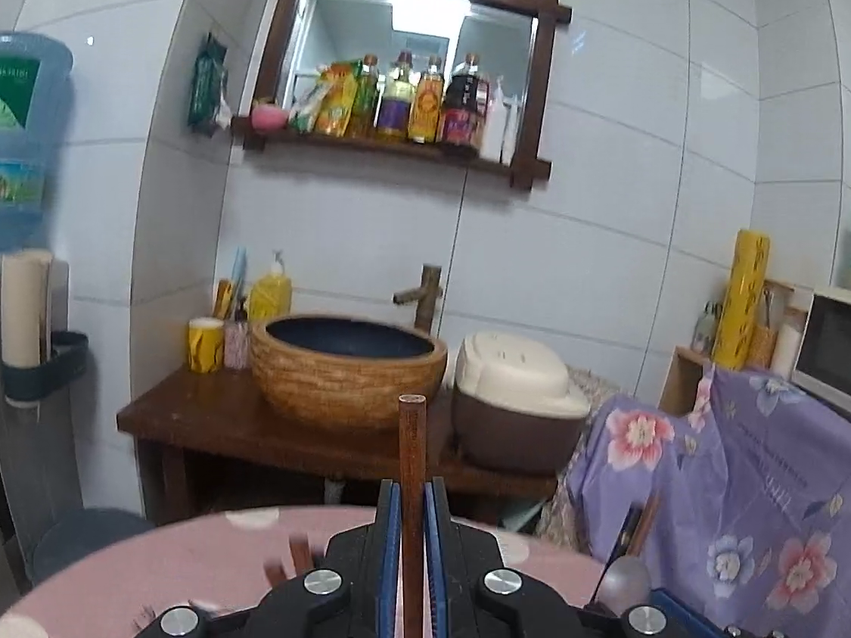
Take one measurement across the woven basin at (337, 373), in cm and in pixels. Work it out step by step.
True size ≈ 34.0 cm
Edges: (252, 363), (439, 383)
Size in the image = sqrt((439 - 252)^2 + (383 - 363)^2) = 188 px
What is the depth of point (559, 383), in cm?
71.7
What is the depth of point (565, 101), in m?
1.008
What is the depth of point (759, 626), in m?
0.593
